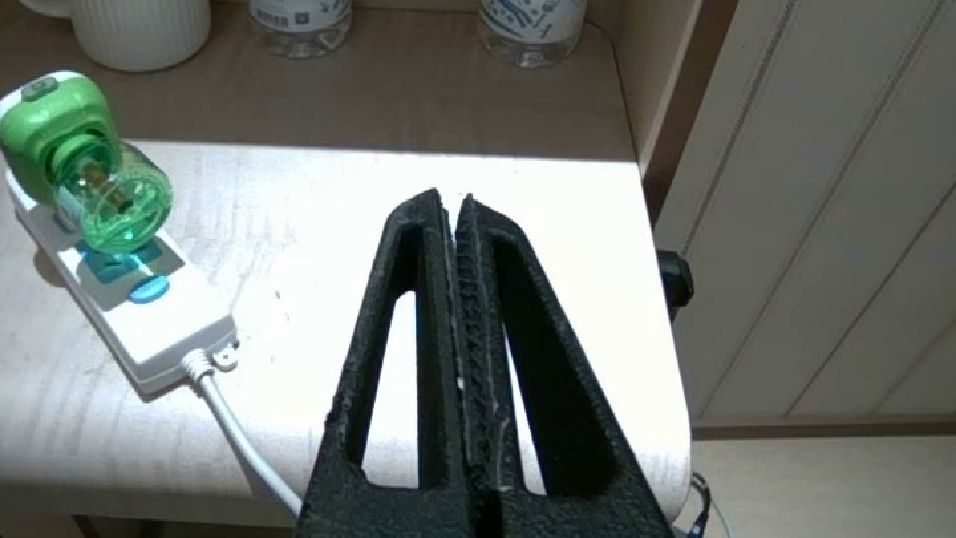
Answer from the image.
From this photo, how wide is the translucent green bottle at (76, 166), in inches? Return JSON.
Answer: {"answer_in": 2.0}
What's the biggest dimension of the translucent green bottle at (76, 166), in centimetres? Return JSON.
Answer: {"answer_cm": 9.0}
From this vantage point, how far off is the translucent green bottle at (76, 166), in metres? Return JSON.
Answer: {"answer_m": 0.407}
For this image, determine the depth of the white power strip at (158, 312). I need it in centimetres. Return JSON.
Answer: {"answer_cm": 42.7}
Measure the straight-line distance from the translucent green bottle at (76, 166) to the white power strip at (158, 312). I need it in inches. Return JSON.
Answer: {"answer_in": 3.2}
